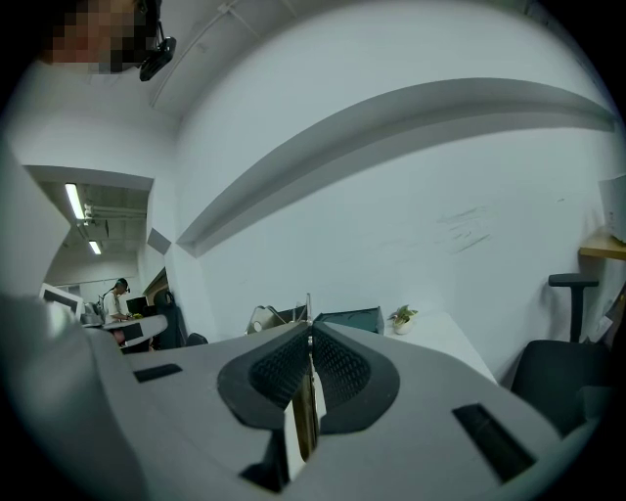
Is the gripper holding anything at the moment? No, nothing appears to be held between its fingers.
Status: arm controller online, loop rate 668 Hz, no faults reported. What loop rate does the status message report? 668 Hz
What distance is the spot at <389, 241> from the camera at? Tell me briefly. Close to 0.474 m.
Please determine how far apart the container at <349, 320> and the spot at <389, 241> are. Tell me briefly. Looks like 0.309 m.
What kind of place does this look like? It looks like an indoor office or workspace with plain white walls.
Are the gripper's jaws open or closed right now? Closed, or nearly so.
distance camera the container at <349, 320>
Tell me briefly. About 0.475 m from the camera.
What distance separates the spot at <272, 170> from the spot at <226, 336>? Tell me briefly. Estimated: 1.206 m.
